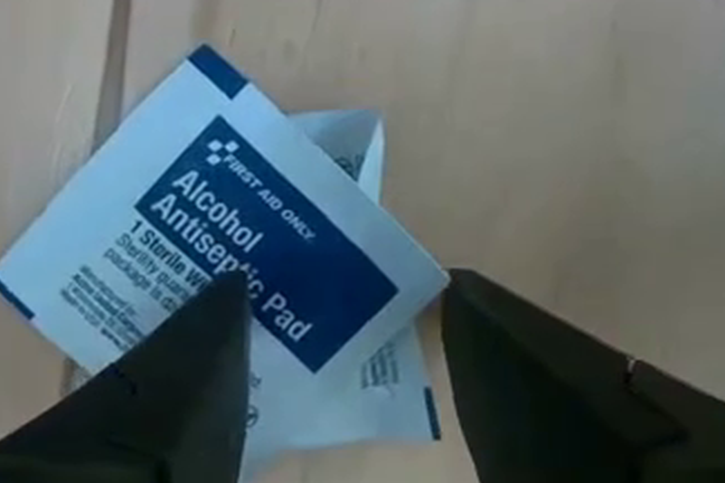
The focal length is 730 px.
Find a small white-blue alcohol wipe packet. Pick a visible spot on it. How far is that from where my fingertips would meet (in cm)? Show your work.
Where the fingertips would meet: at (363, 313), depth ≈ 10.9 cm
Small white-blue alcohol wipe packet: at (211, 193), depth ≈ 10.8 cm
Forward = object depth - fingertip depth = 10.8 - 10.9 = -0.1 cm
Right of the fingertips ≈ -2.2 cm
Down from the fingertips ≈ -1.8 cm
Distance = sqrt(forward^2 + right^2 + down^2) = sqrt((-0.1)^2 + (-2.2)^2 + (-1.8)^2) = 2.8 cm
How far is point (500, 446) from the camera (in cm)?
8.6
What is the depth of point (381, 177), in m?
0.112
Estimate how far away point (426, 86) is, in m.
0.112
